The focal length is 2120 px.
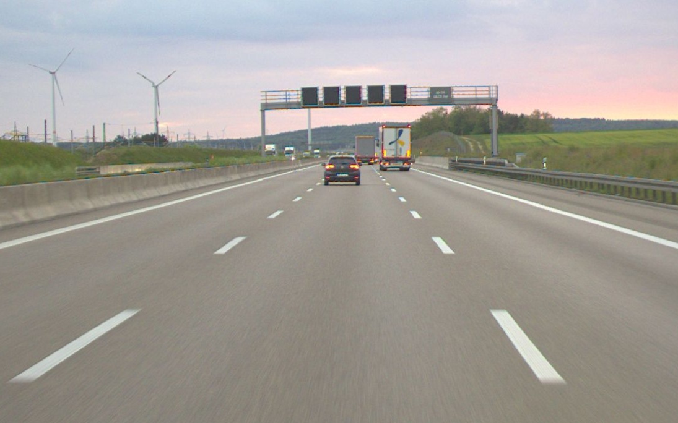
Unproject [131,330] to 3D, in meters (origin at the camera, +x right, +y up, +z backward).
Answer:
(-1.71, -0.98, -17.63)

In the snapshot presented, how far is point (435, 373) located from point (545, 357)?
133 cm

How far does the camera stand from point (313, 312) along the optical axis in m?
19.5

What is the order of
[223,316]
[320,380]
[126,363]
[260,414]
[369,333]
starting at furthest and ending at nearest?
[223,316], [369,333], [126,363], [320,380], [260,414]

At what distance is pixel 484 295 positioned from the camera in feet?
71.7

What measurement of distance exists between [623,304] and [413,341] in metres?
4.32

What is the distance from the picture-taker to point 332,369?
1459 centimetres

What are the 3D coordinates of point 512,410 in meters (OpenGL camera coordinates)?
(1.01, -1.15, -12.32)

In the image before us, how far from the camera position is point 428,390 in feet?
43.9

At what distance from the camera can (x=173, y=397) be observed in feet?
42.7

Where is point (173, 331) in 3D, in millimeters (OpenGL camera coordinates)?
(-1374, -990, -17611)

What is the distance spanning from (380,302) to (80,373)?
6.87 metres

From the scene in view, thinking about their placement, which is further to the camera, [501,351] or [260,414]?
[501,351]

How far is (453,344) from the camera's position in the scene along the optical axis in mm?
16423

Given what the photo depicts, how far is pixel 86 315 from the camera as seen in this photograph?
63.0 ft

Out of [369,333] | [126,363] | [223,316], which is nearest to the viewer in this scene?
[126,363]

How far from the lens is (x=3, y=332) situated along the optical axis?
17.5 meters

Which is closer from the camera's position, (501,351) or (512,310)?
(501,351)

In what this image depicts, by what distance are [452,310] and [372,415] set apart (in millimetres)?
7821

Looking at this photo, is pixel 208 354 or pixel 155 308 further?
pixel 155 308

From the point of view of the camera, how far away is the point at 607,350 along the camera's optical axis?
16.0 metres

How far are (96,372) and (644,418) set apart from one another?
4212mm

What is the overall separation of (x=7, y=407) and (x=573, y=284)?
12.2 meters
